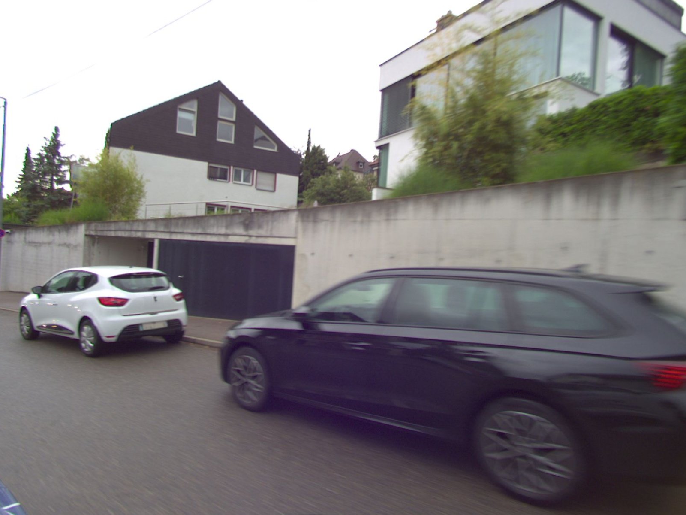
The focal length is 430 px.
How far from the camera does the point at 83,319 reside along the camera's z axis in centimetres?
678

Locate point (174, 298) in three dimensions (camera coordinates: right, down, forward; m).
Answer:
(-3.02, 0.71, 7.47)

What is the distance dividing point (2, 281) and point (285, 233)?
1684cm

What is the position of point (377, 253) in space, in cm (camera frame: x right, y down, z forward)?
(66, -7, 849)

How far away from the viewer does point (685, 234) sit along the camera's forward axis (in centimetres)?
581

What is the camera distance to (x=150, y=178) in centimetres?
2503

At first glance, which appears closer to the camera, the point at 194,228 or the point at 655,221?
the point at 655,221

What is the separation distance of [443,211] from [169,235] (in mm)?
8489

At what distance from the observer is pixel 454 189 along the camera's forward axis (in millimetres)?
8869

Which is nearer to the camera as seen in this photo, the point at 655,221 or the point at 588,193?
the point at 655,221

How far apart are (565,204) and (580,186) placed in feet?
1.04

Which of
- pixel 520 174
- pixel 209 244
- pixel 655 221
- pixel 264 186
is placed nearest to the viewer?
pixel 655 221

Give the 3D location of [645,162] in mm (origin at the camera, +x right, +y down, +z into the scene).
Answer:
(4782, -1471, 7116)

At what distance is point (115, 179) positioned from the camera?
1831 cm

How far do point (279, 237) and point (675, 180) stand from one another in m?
7.24

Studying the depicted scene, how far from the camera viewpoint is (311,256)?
9.51 meters

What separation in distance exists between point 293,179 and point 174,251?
18476 mm

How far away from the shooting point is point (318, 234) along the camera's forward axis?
9.40 meters

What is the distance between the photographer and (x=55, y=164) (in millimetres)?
31973

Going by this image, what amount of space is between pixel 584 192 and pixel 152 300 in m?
6.90

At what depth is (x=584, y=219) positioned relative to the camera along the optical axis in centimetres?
643

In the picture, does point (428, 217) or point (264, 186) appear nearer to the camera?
point (428, 217)

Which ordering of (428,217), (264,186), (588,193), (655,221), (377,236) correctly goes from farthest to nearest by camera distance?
1. (264,186)
2. (377,236)
3. (428,217)
4. (588,193)
5. (655,221)
